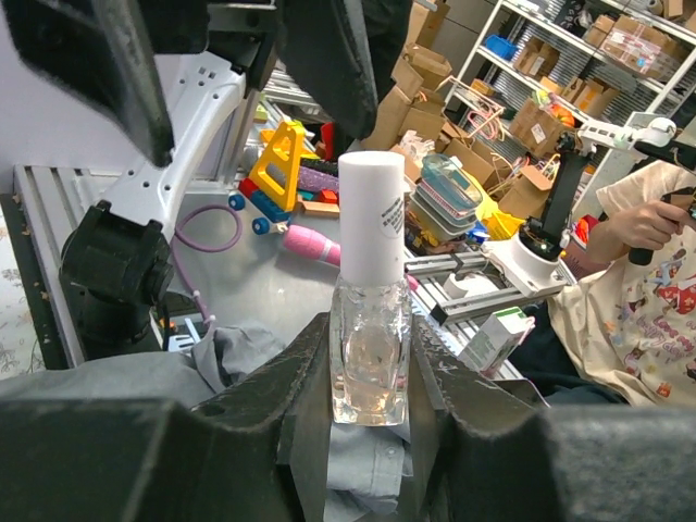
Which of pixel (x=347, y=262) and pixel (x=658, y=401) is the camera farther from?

pixel (x=658, y=401)

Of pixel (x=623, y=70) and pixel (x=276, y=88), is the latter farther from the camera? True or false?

false

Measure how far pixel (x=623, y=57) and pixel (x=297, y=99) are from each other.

307 cm

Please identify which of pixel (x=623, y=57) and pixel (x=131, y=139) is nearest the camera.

pixel (x=131, y=139)

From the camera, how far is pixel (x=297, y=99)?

127 cm

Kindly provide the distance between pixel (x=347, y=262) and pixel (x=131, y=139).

6 cm

